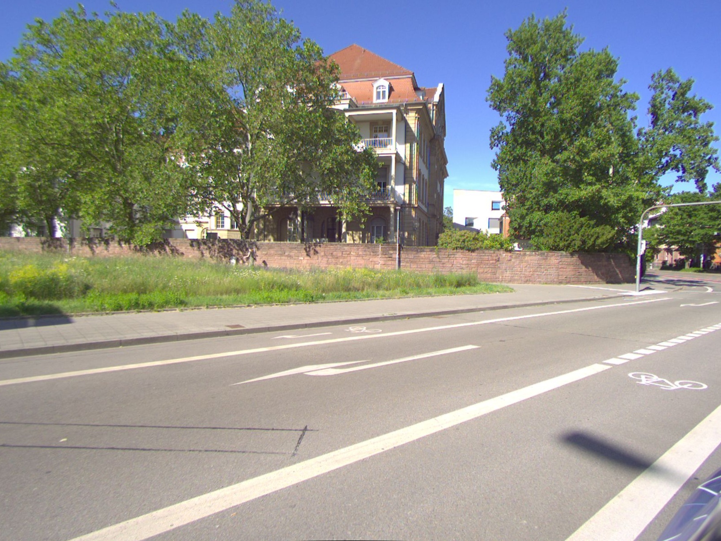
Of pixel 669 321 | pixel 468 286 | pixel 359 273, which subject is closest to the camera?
pixel 669 321

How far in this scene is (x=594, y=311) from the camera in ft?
49.6

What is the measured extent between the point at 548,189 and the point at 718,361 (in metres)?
29.3

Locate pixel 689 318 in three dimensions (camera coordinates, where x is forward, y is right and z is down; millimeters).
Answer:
(13537, 9831, 1384)

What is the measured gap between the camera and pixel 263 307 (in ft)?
41.0

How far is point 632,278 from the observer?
3738 cm

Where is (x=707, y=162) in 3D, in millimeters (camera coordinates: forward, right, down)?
(29539, 22663, -6773)

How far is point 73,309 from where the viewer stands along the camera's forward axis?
10097 mm

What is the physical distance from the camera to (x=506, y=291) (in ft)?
69.3

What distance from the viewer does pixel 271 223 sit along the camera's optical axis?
4571 cm

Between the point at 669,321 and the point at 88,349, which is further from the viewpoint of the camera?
the point at 669,321

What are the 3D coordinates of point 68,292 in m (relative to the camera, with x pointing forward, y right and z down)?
(11.39, -7.52, 0.55)

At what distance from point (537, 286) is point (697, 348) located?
1787 centimetres

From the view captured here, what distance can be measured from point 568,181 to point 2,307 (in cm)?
3879

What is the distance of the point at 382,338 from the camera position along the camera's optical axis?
913cm

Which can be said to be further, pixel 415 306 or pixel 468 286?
pixel 468 286

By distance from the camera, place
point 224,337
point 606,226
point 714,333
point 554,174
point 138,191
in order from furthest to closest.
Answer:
point 554,174 > point 606,226 > point 138,191 > point 714,333 > point 224,337

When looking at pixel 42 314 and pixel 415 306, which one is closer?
pixel 42 314

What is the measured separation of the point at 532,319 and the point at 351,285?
24.2 feet

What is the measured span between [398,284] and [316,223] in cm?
2629

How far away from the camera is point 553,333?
394 inches

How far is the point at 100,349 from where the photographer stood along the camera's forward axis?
749 cm

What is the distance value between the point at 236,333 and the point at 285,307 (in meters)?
3.38
